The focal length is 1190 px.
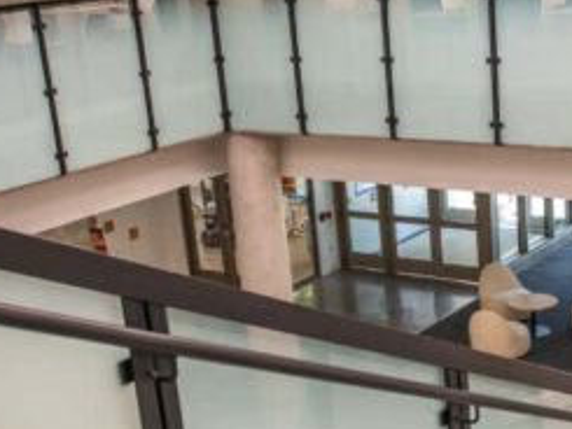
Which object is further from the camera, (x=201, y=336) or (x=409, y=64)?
(x=409, y=64)

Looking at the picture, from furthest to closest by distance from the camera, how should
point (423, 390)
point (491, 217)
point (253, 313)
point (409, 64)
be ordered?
point (491, 217), point (409, 64), point (423, 390), point (253, 313)

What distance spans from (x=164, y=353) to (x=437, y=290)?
1531 cm

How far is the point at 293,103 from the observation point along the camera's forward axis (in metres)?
12.2

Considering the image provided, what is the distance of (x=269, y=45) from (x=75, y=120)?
83.5 inches

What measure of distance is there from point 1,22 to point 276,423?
8.12 meters

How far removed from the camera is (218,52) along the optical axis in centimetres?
1260

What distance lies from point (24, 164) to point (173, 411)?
8434mm

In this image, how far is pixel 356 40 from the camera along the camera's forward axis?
11567 mm

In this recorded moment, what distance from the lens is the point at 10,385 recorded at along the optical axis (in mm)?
2517

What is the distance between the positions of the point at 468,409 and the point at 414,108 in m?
7.25

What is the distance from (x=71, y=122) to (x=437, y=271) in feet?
27.2

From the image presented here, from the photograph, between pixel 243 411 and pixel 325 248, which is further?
pixel 325 248

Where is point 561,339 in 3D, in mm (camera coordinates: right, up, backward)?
(3613, -1631, -15262)

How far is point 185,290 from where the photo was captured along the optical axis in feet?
8.79

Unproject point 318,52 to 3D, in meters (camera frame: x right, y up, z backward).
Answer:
(0.33, 1.59, -11.87)

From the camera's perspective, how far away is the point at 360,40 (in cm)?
1154

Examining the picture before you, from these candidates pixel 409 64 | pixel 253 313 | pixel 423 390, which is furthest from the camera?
pixel 409 64

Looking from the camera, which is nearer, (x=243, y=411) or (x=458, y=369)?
(x=243, y=411)

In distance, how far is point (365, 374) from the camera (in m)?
3.42

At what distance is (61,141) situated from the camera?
11.3 metres

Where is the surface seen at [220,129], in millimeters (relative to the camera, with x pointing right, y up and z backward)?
(-673, 889, -12810)

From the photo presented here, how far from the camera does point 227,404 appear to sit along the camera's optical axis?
309 cm
